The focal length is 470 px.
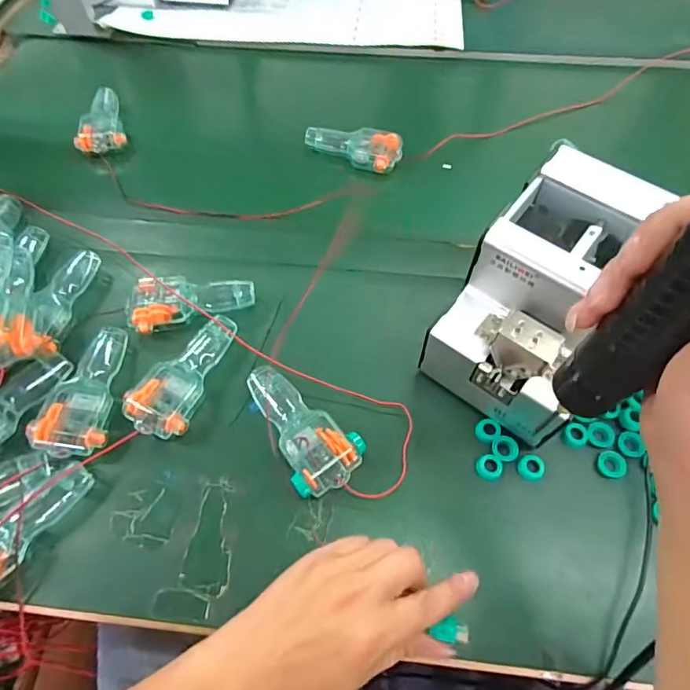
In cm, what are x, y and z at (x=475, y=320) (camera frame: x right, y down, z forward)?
(10.7, -2.0, 38.8)

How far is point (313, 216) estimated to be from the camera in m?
0.58

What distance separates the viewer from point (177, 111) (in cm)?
95.9

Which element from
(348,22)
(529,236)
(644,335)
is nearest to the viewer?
(644,335)

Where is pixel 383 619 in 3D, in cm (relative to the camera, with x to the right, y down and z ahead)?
(2.2, 15.9, 27.3)

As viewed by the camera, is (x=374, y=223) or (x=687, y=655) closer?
(x=687, y=655)

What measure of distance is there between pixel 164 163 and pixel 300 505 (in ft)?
2.28

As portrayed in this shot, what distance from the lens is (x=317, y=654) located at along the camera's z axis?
10.57 inches

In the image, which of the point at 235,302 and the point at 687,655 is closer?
the point at 687,655

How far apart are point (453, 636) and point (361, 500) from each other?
0.13m

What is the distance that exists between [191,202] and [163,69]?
324mm

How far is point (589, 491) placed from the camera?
38.6 centimetres

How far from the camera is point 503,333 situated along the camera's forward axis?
0.36 m

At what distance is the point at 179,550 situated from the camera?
14.86 inches

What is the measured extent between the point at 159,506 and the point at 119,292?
0.24 meters

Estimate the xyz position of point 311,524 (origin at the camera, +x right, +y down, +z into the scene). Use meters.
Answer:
(-0.027, 0.147, 0.387)

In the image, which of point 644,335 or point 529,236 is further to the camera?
point 529,236

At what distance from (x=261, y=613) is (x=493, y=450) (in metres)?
0.23

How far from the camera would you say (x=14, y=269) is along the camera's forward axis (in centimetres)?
45.4

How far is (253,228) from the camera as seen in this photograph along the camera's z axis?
0.58 m

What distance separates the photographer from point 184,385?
431 millimetres

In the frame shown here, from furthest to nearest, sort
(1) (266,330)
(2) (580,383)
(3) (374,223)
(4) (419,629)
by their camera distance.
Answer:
(3) (374,223), (1) (266,330), (4) (419,629), (2) (580,383)

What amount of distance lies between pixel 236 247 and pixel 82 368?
8.77 inches
